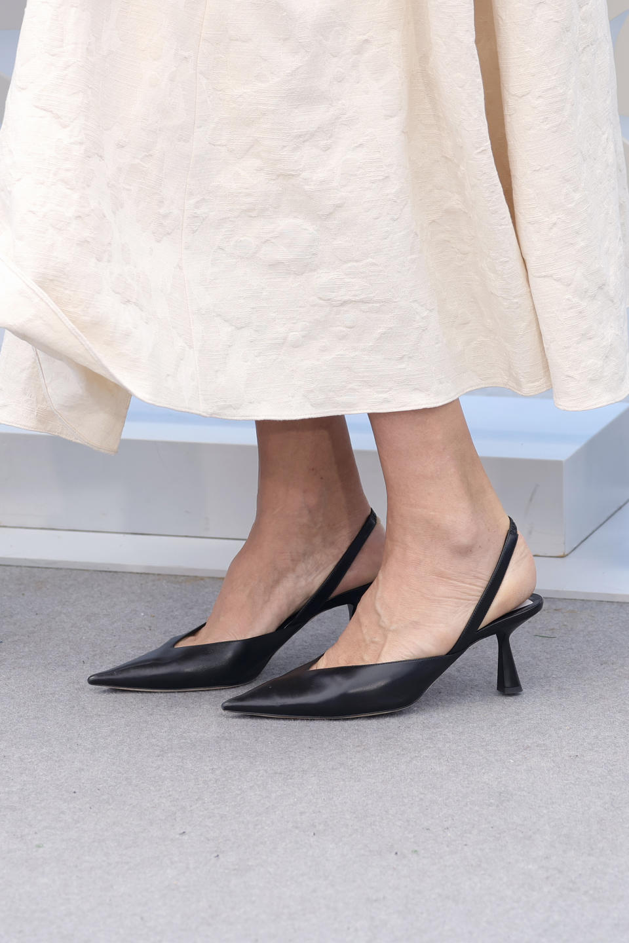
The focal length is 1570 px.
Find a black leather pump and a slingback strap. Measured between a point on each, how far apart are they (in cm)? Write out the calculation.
Black leather pump: pixel (392, 673), depth ≈ 124.0 cm
Slingback strap: pixel (489, 591), depth ≈ 125.3 cm
Gap in the image plane ≈ 10.1 cm
Depth gap = 125.3 - 124.0 = 1.3 cm
Distance = √(gap in the image plane² + depth gap²) = √(10.1² + 1.3²) = 10.2 cm
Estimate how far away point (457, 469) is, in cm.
124.7
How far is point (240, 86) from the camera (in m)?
1.155
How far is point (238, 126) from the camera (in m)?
1.163
